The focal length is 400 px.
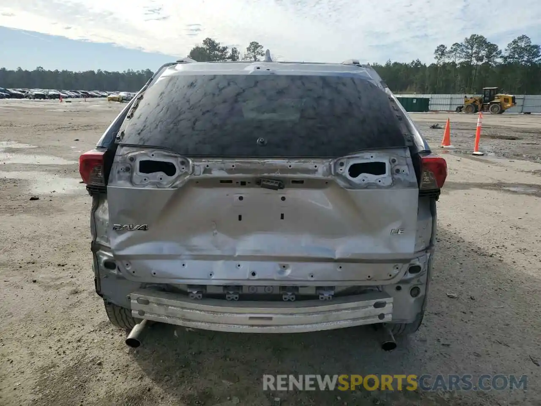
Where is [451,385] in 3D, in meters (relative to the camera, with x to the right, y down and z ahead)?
(1.17, 1.18, 2.57)

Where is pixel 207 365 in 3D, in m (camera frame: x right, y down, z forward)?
(-0.43, 1.10, 2.70)

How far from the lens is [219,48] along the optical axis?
71750 mm

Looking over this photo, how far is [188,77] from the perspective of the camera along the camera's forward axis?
270 centimetres

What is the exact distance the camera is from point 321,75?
108 inches

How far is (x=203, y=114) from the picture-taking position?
243 centimetres

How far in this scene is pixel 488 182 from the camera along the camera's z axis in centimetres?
839

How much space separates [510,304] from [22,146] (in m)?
13.6

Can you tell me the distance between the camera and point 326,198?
2266 millimetres

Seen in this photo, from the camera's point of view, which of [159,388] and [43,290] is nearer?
[159,388]

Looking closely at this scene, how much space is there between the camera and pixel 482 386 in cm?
256

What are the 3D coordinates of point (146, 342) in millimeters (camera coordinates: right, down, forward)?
(-914, 1029, 2932)

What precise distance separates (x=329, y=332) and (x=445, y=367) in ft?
2.75

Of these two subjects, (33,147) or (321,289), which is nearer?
(321,289)

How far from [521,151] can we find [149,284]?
14.4 m

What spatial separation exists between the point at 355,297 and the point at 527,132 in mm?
22937

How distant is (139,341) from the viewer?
269 cm

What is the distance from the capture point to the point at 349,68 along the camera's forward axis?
9.75ft

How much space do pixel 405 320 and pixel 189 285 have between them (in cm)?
133

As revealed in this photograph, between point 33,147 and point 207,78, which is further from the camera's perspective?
point 33,147

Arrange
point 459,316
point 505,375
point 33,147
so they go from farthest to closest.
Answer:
1. point 33,147
2. point 459,316
3. point 505,375

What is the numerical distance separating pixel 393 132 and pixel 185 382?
2.02 meters

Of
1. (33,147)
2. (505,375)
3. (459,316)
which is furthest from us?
(33,147)
